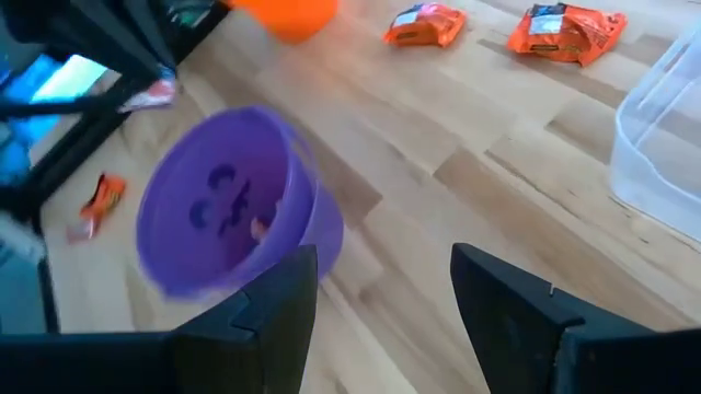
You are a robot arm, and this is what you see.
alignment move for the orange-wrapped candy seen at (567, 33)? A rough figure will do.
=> Translate 0.17 m to the right and 0.08 m up.
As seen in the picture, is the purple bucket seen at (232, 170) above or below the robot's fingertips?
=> In the picture, the purple bucket seen at (232, 170) is above the robot's fingertips.
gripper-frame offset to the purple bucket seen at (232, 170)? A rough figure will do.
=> Using the gripper's own axes, the move from the fingertips to the purple bucket seen at (232, 170) is 0.13 m to the left, 0.04 m down and 0.23 m forward.
